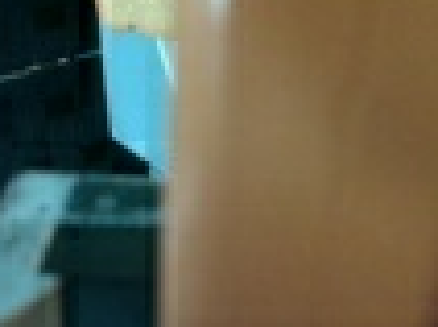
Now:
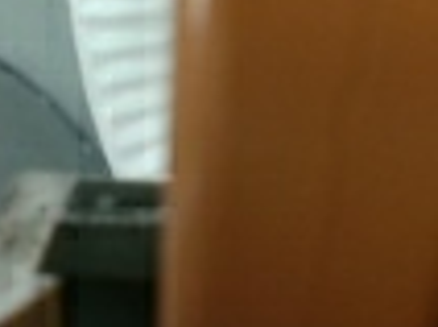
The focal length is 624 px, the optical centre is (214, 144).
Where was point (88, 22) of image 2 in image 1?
out of view
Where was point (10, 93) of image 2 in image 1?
out of view
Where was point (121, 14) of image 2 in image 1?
out of view
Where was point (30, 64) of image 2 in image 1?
out of view
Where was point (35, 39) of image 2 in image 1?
out of view
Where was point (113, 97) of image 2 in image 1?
out of view
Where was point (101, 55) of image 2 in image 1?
out of view
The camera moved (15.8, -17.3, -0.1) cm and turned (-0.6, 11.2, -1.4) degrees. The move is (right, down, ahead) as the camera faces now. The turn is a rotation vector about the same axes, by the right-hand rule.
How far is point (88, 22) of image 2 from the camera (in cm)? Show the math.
In image 1: out of view, so can't triangulate
Depth: about 17.0 cm
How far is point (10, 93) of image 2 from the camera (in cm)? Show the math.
In image 1: out of view, so can't triangulate
Depth: about 24.1 cm
